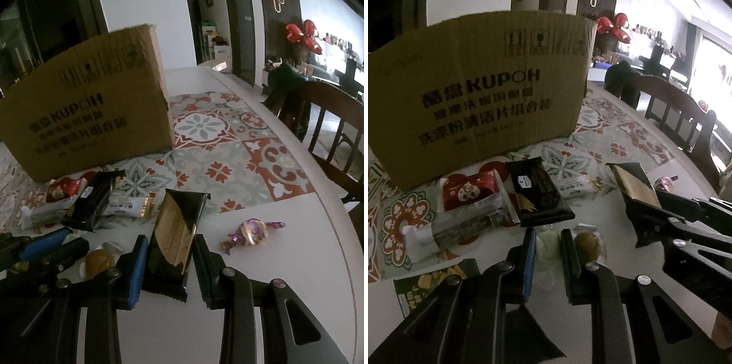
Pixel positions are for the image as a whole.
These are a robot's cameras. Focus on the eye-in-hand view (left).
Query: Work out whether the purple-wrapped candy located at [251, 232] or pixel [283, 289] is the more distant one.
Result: The purple-wrapped candy located at [251, 232], I'd say.
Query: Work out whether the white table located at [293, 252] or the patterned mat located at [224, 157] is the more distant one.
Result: The patterned mat, I'd say.
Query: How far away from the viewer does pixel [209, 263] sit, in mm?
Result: Around 80 mm.
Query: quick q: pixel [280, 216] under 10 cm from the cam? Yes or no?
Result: No
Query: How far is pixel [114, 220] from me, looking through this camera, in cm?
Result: About 15.5 cm from the camera.
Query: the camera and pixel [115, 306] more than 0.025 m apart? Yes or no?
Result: Yes
